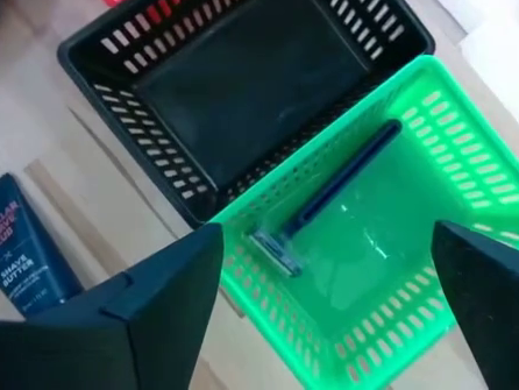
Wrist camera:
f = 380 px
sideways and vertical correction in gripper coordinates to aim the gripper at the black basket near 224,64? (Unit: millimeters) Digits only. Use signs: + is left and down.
+60, -41
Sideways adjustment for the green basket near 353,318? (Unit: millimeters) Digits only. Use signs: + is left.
-22
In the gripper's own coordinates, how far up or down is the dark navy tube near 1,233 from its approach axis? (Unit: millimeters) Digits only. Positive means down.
+48
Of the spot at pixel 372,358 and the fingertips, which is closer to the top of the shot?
The fingertips
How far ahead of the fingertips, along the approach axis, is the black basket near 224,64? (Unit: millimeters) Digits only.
155
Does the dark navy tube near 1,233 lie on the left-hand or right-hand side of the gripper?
left
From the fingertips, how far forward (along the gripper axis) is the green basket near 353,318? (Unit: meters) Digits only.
0.096
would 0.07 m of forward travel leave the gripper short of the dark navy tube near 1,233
Yes
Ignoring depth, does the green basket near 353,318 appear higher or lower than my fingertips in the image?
Lower
